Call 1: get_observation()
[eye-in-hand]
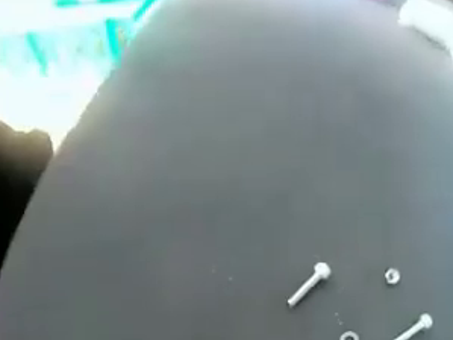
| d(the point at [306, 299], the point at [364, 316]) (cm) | 3.1 |
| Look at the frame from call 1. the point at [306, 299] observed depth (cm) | 13.6 |
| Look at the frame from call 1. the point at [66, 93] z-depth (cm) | 128.5 |
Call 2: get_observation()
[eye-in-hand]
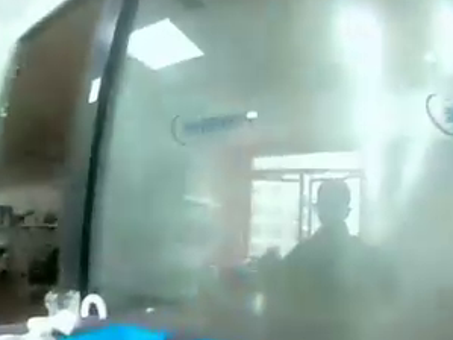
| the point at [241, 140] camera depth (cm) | 77.8 |
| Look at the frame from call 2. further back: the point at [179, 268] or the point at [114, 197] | point at [114, 197] |
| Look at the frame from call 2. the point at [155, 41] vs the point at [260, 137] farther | point at [155, 41] |
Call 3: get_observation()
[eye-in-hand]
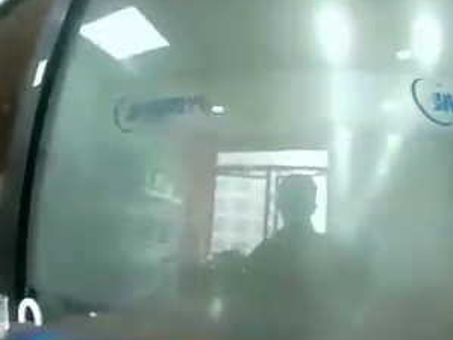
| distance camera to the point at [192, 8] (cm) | 74.8 |
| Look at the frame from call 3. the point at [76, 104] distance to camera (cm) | 80.8 |
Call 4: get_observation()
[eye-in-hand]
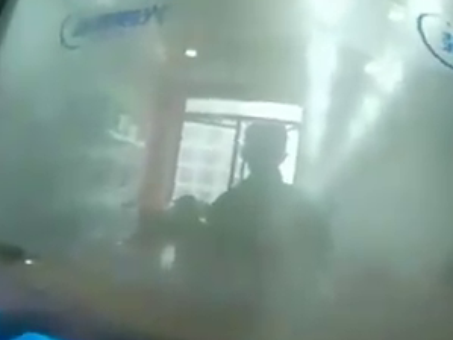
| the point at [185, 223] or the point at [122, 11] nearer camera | point at [185, 223] |
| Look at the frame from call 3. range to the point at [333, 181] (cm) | 53.7 |
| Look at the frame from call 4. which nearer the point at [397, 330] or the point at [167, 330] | point at [397, 330] |
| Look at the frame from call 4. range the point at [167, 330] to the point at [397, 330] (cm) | 35.0 |
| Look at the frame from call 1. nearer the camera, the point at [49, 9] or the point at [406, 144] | point at [406, 144] |
